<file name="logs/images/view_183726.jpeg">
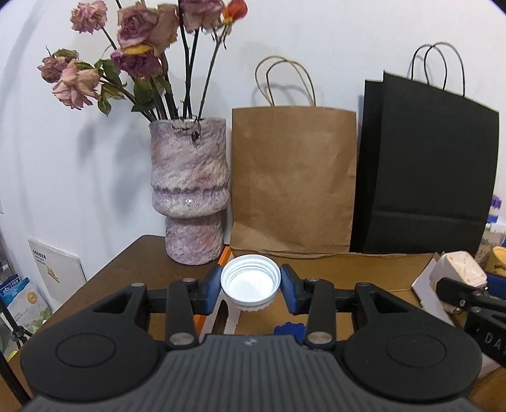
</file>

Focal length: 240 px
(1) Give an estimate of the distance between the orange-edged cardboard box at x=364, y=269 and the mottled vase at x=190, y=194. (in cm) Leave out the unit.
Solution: 28.3
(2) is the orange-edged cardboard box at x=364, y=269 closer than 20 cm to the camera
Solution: nope
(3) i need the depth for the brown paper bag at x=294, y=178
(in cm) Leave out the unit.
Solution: 36.4
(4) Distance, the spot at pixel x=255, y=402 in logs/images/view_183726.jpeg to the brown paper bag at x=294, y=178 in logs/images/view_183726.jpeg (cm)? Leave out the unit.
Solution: 34.6
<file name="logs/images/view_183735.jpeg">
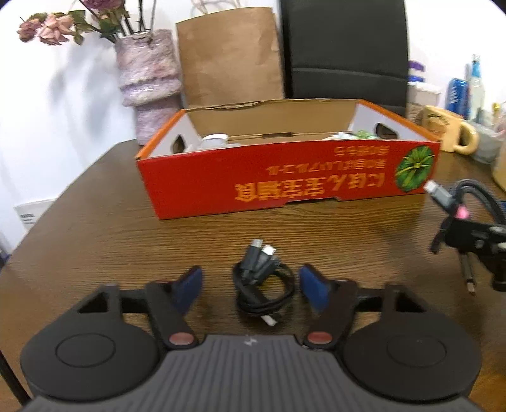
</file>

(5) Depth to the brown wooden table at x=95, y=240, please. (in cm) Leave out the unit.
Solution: 22.0
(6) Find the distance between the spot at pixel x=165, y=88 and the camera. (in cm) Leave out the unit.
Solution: 39.4
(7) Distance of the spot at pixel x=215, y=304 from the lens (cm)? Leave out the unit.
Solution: 15.5
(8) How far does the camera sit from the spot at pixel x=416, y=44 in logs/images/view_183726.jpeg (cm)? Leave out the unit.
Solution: 28.6
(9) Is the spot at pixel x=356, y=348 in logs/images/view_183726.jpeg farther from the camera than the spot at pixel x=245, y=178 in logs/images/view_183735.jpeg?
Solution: nope
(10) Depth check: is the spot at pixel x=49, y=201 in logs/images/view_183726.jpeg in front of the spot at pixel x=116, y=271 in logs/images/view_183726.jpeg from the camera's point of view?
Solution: nope
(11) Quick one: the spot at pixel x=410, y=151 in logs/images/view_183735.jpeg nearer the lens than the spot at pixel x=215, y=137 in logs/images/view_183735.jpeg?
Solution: yep
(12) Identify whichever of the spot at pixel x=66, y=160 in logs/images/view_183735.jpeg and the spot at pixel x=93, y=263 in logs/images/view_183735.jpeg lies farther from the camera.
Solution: spot at pixel x=66, y=160 in logs/images/view_183735.jpeg
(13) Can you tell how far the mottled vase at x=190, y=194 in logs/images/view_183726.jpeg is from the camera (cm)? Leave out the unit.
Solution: 34.4
